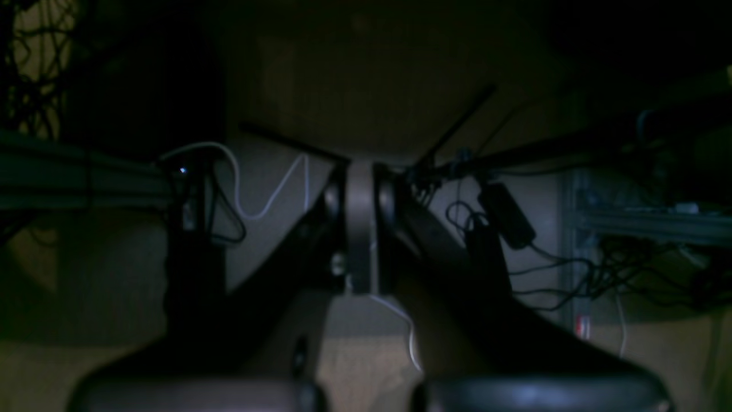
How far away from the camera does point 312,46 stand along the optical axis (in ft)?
2.525

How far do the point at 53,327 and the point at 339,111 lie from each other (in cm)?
81.8

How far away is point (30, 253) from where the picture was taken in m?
0.673

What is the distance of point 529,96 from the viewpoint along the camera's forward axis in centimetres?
93.2

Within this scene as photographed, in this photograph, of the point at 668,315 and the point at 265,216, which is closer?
the point at 265,216

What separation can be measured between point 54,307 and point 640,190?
1.626 m

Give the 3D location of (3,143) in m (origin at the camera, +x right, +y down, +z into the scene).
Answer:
(-0.267, -0.047, 0.225)

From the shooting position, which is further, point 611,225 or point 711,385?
point 711,385

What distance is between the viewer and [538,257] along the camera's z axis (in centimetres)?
95.6

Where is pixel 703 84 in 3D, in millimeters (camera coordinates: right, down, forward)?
(1147, -415, 1039)

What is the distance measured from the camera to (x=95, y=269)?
70.6 centimetres

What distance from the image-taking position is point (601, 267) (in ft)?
3.155

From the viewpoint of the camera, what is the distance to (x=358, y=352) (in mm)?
834

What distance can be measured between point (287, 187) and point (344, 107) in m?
0.249

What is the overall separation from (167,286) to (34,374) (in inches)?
14.25

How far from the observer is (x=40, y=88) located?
0.653 metres

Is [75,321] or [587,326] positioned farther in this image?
[587,326]

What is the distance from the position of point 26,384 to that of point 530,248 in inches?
51.60

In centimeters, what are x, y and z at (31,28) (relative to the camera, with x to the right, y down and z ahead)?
(-70.9, -37.8, 64.6)

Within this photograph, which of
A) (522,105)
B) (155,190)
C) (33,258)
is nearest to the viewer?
(155,190)

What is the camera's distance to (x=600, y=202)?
94.4 centimetres

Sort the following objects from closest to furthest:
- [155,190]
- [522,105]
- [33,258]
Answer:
[155,190]
[33,258]
[522,105]

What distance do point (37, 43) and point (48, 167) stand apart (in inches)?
25.54
